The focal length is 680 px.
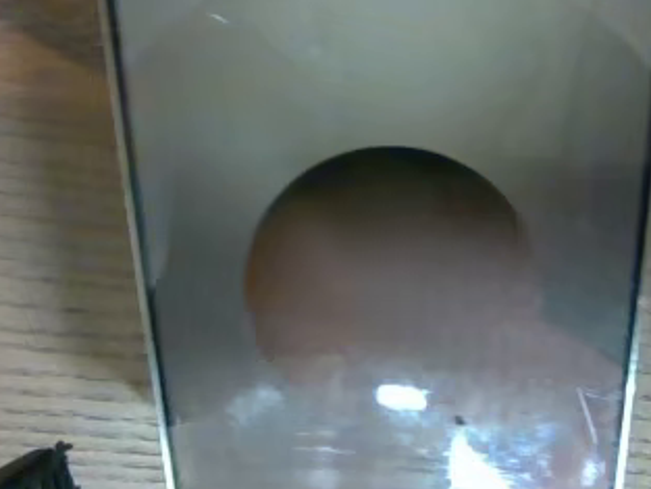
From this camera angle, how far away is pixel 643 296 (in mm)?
111

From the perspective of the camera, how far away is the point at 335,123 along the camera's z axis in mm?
100

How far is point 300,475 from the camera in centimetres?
12.1

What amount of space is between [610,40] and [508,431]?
67 mm

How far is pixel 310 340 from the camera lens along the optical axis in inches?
4.41

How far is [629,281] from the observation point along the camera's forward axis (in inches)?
4.13

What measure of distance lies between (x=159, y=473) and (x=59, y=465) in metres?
0.040

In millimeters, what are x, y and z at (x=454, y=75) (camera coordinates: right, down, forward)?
(19, -24, 96)

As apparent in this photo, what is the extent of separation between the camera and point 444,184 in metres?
0.102

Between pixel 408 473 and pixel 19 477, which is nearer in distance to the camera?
pixel 19 477

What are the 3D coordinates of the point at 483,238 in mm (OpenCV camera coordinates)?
(25, -1, 104)

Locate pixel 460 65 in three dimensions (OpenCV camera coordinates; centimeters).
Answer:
(1.9, -2.6, 9.5)

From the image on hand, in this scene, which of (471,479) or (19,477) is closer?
(19,477)

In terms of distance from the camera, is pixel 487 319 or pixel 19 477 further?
pixel 487 319

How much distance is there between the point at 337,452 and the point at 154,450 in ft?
0.114

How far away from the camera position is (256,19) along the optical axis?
97 mm

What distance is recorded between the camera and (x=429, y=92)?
0.318ft

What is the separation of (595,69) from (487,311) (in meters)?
0.041

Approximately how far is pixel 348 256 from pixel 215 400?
0.111 feet

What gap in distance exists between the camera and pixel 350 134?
0.100 meters
